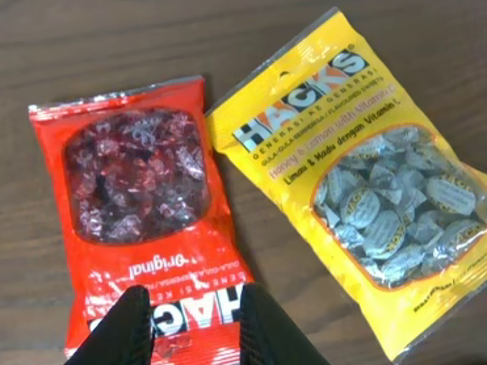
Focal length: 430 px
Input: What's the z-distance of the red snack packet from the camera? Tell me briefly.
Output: Approximately 23.8 cm.
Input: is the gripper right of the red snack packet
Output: Yes.
